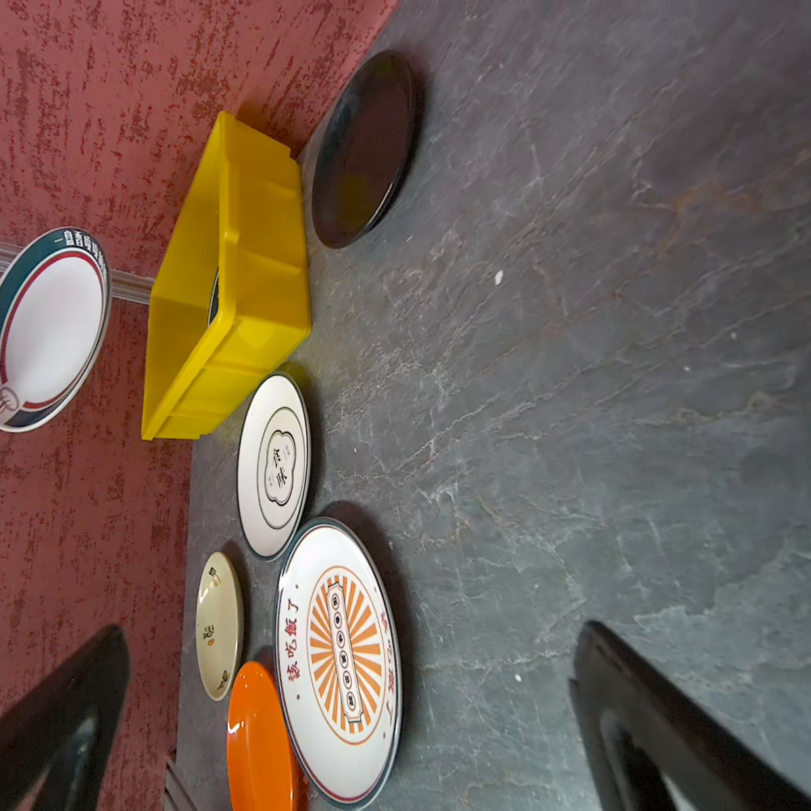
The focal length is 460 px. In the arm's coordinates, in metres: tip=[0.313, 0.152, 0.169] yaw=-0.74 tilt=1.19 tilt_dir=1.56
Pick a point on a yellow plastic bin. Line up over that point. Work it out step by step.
Yellow plastic bin: pixel (237, 249)
Spot straight below the gripper: (691, 601)
Gap right in the picture: about -0.278 m
Gap up in the picture: about 0.269 m
Picture right, in the arm's axes = (cos(yaw), sin(yaw)) = (cos(-0.74), sin(-0.74)) = (0.738, -0.674)
Picture up, in the arm's axes = (-sin(yaw), cos(yaw)) = (0.674, 0.738)
Move = gap right * picture right + gap up * picture up = -0.278 * (0.738, -0.674) + 0.269 * (0.674, 0.738) = (-0.024, 0.386) m
Goal = tip + move = (0.313, 0.152) + (-0.024, 0.386) = (0.289, 0.538) m
Distance to move = sqrt((-0.024)^2 + 0.386^2) = 0.387 m
Lined up before the move (within 0.02 m)? 0.387 >= 0.02, so no
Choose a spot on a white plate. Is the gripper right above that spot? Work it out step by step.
White plate: pixel (268, 482)
Spot straight below the gripper: (691, 601)
Gap right in the picture: about -0.382 m
Gap up in the picture: about 0.082 m
Picture right, in the arm's axes = (cos(yaw), sin(yaw)) = (cos(-0.74), sin(-0.74)) = (0.738, -0.674)
Picture up, in the arm's axes = (-sin(yaw), cos(yaw)) = (0.674, 0.738)
Move = gap right * picture right + gap up * picture up = -0.382 * (0.738, -0.674) + 0.082 * (0.674, 0.738) = (-0.227, 0.318) m
Goal = tip + move = (0.313, 0.152) + (-0.227, 0.318) = (0.086, 0.470) m
Distance to move = sqrt((-0.227)^2 + 0.318^2) = 0.391 m
Lined up (within 0.02 m)? 0.391 >= 0.02, so no
